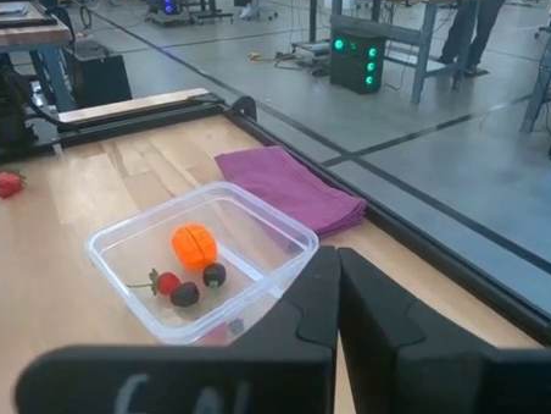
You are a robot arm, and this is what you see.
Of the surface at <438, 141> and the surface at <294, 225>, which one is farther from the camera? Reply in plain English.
The surface at <438, 141> is farther.
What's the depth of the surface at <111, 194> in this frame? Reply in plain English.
Maybe 0.58 m.
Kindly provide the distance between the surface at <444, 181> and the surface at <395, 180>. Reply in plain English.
~0.29 m
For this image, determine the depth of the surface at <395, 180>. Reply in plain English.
Somewhere near 2.27 m.
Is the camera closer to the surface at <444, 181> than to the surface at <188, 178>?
no
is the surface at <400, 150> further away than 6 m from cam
no
